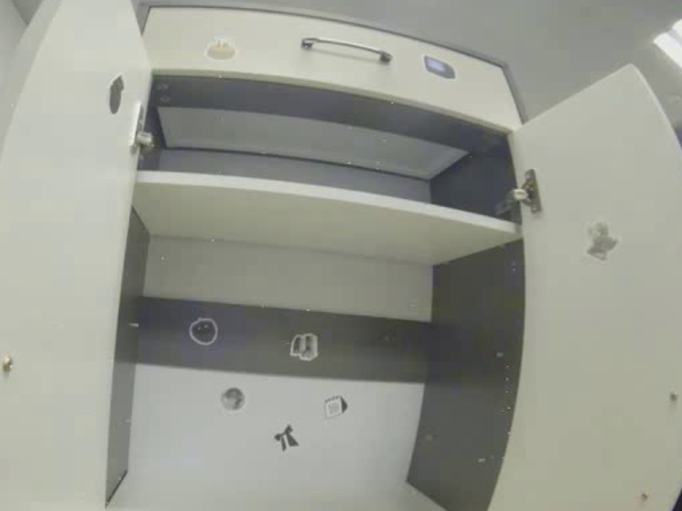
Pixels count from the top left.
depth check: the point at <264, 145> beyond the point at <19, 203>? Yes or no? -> Yes.
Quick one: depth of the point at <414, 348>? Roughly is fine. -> Somewhere near 76cm.
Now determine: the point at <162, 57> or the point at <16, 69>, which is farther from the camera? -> The point at <162, 57>, by depth.
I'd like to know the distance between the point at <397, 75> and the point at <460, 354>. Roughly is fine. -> It's about 47cm.
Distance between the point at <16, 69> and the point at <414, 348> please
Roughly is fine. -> Around 74cm.
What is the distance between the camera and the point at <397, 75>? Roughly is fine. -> Depth: 55cm.
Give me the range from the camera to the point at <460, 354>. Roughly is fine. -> About 66cm from the camera.
